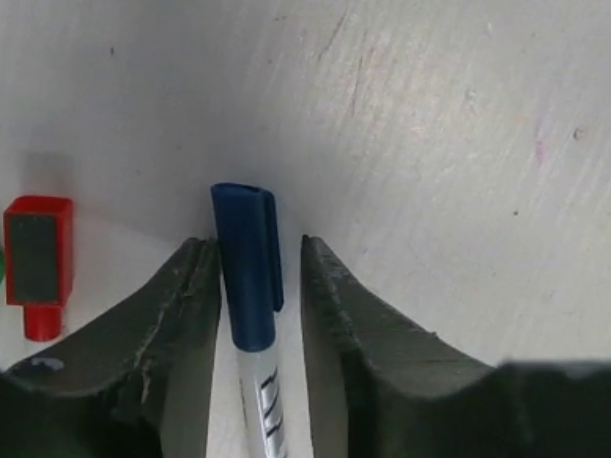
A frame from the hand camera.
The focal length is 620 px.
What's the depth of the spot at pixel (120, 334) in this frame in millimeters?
86 mm
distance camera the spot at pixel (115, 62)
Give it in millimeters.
132 mm
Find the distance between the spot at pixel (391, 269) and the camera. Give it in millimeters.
160 mm
